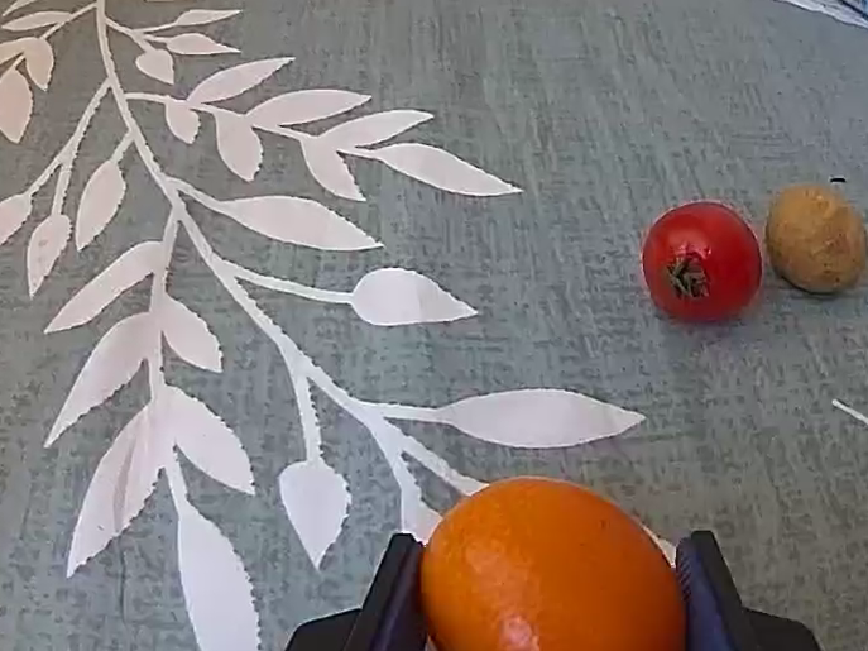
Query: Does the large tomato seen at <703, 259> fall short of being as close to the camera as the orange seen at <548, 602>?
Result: yes
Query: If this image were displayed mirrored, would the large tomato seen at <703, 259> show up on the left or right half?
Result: left
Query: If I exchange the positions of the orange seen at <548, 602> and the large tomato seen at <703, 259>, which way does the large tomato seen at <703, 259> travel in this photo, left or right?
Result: left
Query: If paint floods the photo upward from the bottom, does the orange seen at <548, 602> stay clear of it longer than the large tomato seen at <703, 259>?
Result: no
